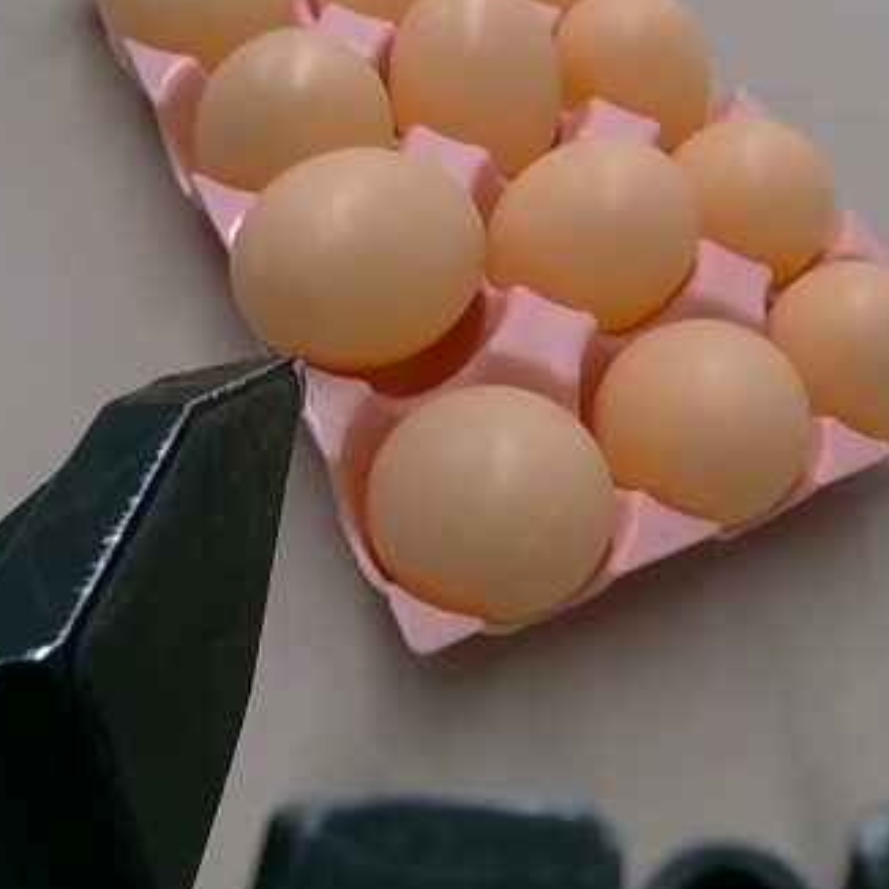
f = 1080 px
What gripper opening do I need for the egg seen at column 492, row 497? About 1.6 inches
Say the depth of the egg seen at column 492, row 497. About 6.7 inches
